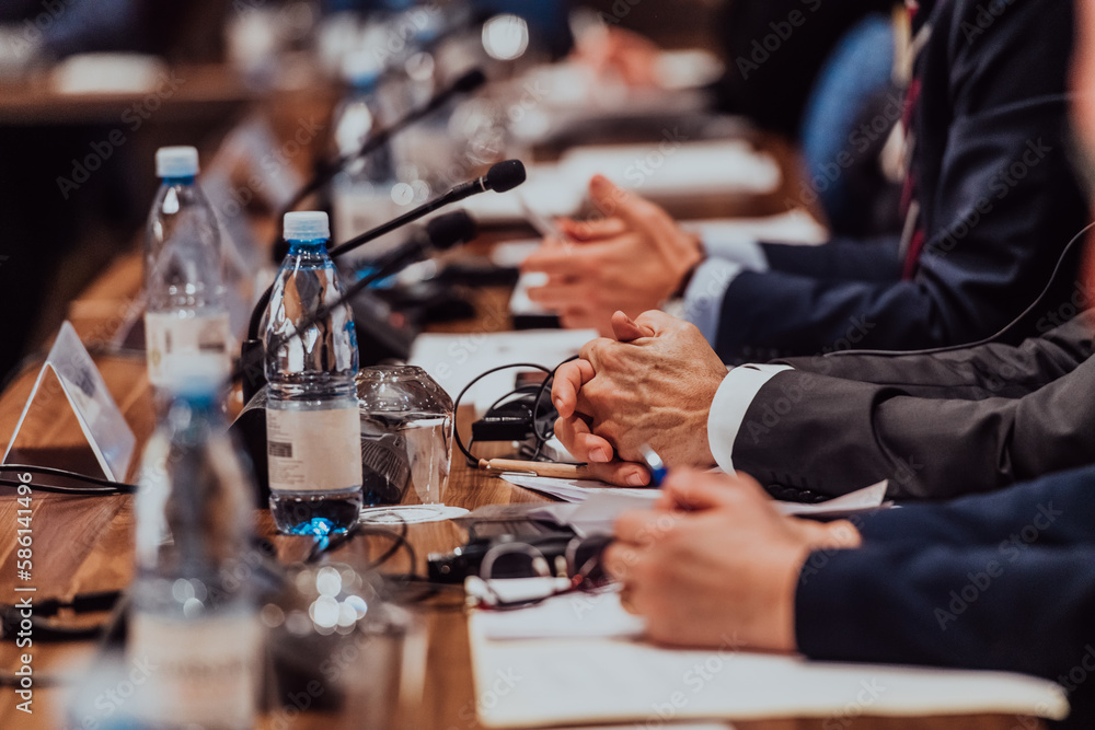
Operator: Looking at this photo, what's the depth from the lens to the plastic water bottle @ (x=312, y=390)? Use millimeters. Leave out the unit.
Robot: 1309
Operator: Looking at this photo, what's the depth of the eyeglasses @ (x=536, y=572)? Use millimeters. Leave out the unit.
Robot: 1175
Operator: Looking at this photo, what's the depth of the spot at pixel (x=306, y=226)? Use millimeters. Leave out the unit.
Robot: 1275
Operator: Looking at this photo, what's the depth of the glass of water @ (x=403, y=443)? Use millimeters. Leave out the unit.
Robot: 1297
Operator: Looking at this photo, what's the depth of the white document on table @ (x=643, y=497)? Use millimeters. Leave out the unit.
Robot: 1258
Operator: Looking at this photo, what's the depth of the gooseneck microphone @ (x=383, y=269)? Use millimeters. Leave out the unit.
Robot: 1356
